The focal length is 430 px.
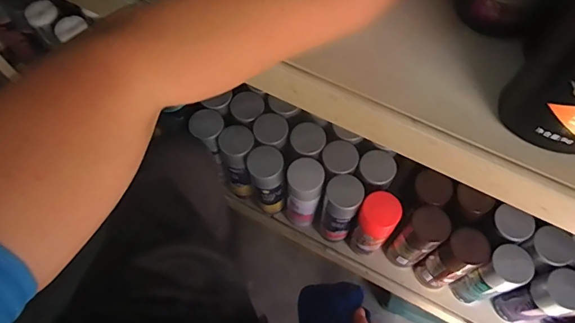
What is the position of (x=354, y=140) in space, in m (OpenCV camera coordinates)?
(0.116, -0.037, 0.743)

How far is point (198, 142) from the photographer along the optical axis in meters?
0.750

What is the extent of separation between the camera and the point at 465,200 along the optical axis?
2.293 ft

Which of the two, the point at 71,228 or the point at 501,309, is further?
the point at 501,309

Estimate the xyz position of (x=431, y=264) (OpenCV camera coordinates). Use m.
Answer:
(0.255, 0.183, 0.757)

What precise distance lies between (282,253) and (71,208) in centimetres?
100.0

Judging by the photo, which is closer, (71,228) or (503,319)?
(71,228)

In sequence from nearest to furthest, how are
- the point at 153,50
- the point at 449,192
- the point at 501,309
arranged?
the point at 153,50 → the point at 449,192 → the point at 501,309

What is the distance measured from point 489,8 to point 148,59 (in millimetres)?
301

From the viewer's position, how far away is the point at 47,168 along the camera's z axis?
0.209 m

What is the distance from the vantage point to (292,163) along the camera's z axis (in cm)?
72.8

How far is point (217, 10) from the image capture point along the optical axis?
0.263 metres

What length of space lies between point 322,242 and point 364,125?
0.518 m

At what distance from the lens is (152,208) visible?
605 millimetres

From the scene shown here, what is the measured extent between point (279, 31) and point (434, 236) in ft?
1.615

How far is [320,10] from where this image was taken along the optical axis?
30.7 centimetres

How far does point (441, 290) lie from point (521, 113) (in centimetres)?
57.5

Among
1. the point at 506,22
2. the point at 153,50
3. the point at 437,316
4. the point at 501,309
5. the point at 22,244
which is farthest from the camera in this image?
the point at 437,316

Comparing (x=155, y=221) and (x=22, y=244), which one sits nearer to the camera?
(x=22, y=244)

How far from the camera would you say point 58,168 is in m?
0.212

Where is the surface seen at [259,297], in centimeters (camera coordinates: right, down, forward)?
(-6.2, 30.4, 95.5)

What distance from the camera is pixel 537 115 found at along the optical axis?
0.326 m
